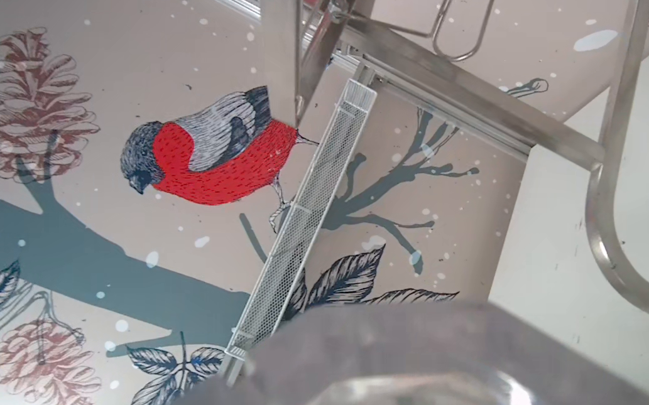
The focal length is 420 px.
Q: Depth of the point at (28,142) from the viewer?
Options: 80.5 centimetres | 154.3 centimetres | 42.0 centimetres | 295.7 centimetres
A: 80.5 centimetres
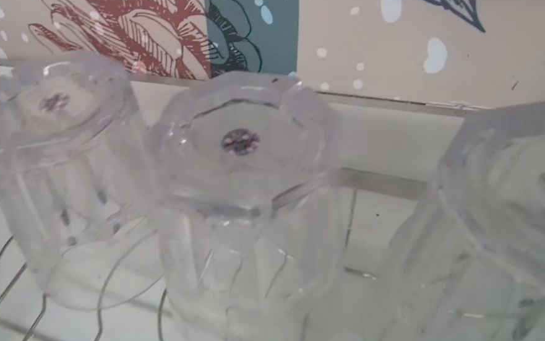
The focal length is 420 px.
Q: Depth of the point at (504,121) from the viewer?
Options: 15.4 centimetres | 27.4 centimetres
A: 15.4 centimetres
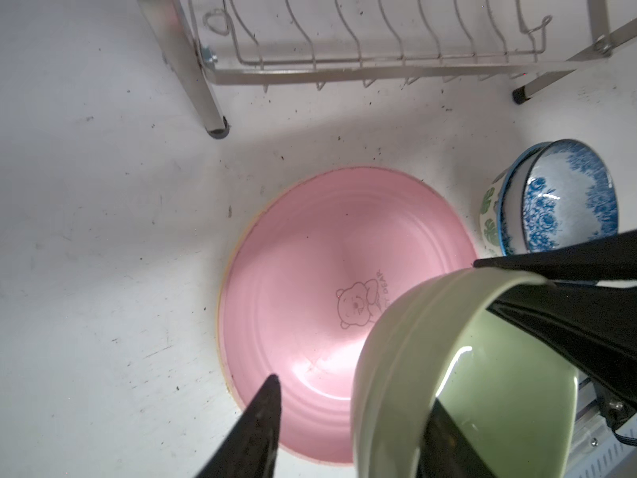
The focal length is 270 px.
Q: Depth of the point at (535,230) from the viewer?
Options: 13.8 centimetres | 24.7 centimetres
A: 24.7 centimetres
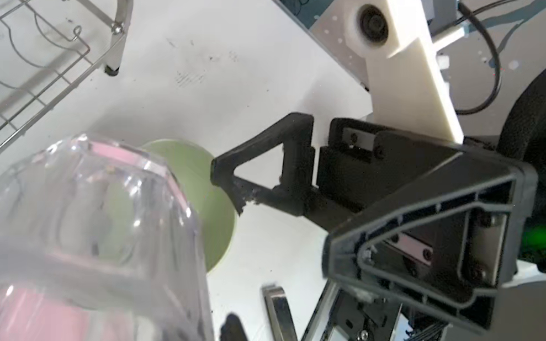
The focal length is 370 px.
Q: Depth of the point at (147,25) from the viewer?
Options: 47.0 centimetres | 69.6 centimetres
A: 47.0 centimetres
